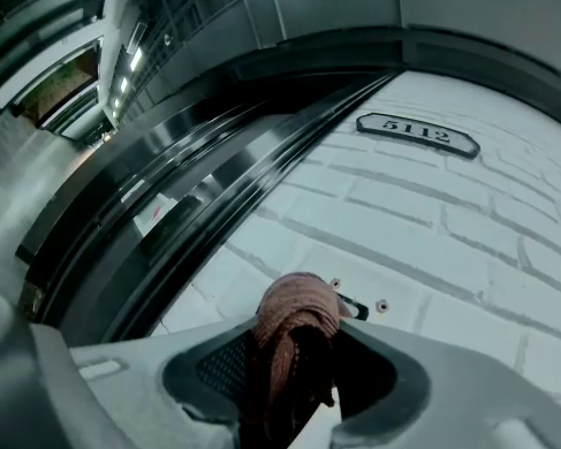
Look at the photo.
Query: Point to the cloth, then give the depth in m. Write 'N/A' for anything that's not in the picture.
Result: column 293, row 319, 0.073 metres
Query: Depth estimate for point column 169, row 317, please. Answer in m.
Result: Approximately 0.181 metres.
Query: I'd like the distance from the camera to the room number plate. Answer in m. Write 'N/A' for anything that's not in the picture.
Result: The depth is 0.267 metres.
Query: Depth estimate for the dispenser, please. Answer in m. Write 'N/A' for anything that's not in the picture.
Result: N/A
